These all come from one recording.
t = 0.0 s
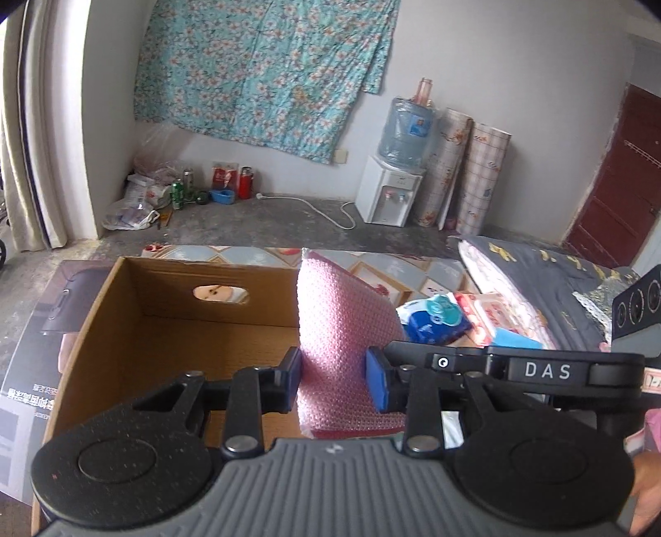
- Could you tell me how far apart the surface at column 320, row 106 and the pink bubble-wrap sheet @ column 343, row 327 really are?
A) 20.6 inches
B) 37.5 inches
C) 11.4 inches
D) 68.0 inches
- D
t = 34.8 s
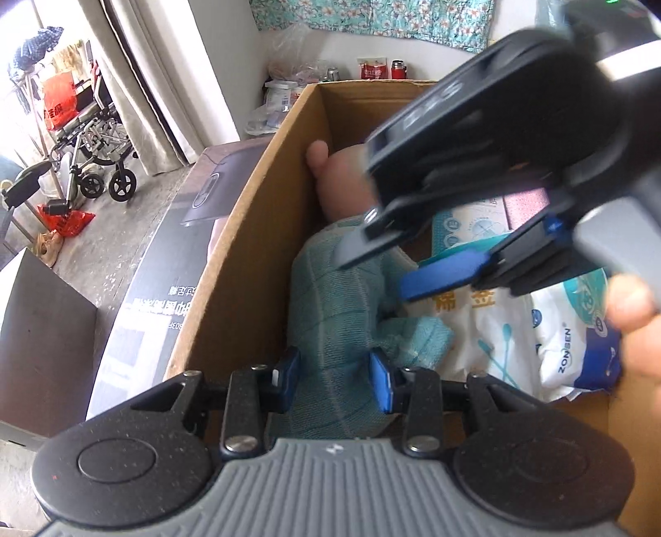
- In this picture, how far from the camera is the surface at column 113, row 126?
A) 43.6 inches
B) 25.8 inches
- A
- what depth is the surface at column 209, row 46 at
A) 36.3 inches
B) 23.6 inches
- A
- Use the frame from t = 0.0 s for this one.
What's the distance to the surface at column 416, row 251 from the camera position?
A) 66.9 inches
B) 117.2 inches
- A
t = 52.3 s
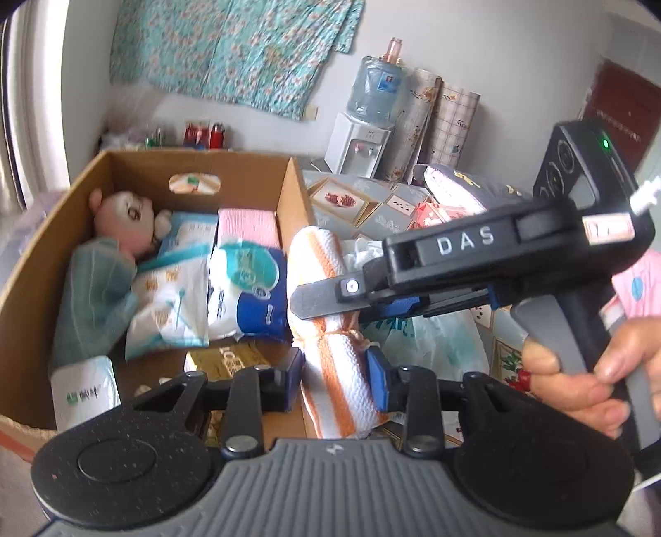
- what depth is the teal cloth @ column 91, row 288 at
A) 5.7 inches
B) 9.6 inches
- B
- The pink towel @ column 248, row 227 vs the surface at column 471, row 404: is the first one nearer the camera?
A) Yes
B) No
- B
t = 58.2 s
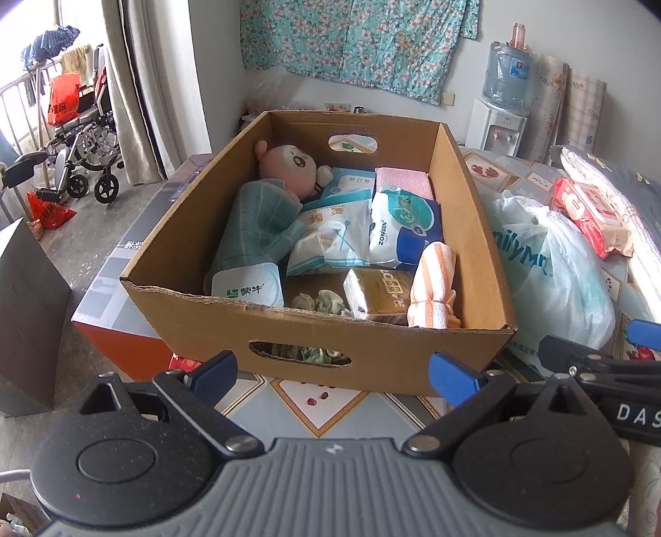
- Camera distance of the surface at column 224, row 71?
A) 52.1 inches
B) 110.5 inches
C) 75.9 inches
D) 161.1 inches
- A
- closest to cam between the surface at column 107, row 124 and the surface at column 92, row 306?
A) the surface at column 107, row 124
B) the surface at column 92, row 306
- B
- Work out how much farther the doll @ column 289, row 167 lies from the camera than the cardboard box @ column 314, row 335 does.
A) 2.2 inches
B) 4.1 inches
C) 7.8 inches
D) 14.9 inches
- C
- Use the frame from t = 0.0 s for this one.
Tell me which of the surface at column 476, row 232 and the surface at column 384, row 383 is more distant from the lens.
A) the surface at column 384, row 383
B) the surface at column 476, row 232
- B
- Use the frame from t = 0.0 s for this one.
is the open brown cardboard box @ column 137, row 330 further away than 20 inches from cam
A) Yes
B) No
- B
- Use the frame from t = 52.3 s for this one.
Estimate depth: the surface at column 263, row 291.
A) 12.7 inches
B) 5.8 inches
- A
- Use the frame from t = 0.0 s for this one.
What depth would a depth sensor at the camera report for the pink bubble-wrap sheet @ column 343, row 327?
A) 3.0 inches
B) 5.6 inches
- B
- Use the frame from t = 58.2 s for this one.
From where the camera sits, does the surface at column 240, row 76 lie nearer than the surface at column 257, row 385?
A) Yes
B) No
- B
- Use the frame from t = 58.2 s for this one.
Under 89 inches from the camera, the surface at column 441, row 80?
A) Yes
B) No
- A
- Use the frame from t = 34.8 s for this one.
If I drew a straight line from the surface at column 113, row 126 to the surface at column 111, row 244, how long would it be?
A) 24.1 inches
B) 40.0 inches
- A
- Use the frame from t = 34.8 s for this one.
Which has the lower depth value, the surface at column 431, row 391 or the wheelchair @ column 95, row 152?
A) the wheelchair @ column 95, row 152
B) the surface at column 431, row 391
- B
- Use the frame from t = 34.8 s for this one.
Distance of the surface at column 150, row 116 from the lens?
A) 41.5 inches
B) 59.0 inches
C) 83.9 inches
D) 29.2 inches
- A
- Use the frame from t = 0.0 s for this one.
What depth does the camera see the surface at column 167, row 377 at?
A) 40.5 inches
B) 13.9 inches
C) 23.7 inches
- B
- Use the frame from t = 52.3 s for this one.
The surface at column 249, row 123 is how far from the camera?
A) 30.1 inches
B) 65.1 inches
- B
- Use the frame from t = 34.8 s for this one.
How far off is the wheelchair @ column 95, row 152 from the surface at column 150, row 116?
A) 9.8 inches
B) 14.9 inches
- B
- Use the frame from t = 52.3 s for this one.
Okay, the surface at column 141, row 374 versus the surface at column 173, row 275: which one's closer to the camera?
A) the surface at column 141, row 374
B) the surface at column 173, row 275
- A
